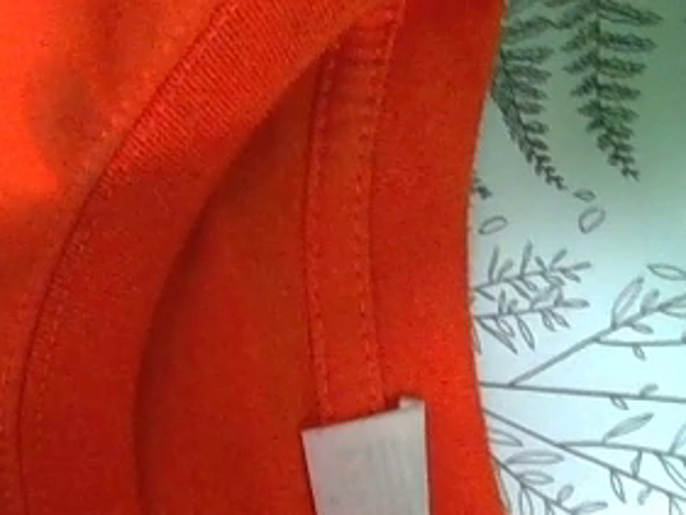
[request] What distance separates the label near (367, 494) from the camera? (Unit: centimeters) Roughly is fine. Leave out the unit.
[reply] 17
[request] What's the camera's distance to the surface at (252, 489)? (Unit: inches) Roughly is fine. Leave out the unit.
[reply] 7
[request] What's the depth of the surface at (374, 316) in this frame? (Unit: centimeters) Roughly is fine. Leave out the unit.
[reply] 17
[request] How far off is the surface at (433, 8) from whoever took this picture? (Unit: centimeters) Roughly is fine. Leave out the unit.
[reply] 17
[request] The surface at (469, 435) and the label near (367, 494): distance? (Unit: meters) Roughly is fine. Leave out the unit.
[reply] 0.02
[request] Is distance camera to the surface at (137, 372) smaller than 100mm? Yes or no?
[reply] No.
